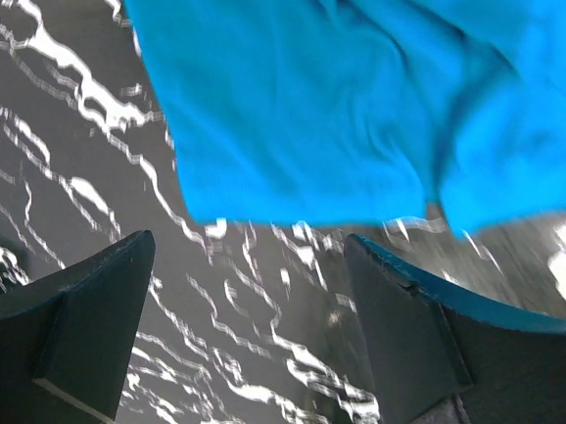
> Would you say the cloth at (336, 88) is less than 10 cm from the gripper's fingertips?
yes
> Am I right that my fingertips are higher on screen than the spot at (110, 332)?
yes
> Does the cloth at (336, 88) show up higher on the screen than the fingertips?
yes
